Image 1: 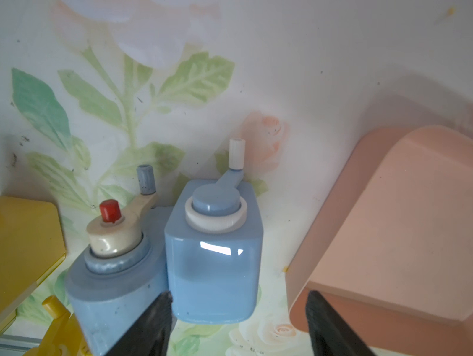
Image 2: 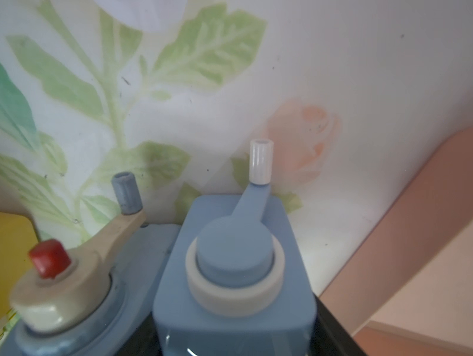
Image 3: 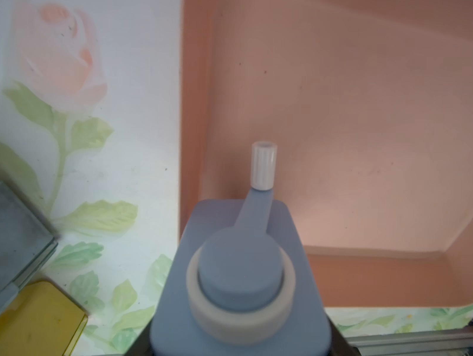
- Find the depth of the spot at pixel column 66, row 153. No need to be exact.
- approx. 128 mm
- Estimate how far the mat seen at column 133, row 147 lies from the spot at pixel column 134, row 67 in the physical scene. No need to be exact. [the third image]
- approx. 44 mm
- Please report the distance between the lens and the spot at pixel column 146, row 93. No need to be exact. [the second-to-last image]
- approx. 104 mm
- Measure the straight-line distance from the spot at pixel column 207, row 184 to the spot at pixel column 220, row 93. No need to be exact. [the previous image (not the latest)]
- approx. 49 mm
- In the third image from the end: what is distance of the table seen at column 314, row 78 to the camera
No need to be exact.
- approx. 146 mm
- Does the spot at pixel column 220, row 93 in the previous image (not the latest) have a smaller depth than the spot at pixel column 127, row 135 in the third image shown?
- yes
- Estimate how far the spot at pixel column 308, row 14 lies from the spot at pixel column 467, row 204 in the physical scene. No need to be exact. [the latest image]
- approx. 204 mm
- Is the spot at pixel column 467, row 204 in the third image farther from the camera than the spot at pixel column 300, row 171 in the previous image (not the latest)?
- yes
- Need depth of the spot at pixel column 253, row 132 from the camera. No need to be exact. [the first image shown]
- approx. 158 mm
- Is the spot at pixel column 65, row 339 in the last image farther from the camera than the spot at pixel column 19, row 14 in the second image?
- yes
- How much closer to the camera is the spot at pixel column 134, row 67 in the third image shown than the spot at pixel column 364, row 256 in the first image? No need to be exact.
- 90 mm
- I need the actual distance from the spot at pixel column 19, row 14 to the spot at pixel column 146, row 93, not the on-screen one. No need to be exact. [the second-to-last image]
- approx. 59 mm
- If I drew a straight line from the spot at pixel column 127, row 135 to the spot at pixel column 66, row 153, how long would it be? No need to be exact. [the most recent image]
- approx. 41 mm
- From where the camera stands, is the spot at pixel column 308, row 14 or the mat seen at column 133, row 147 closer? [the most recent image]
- the spot at pixel column 308, row 14
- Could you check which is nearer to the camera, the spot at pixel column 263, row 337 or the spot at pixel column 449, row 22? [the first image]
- the spot at pixel column 449, row 22
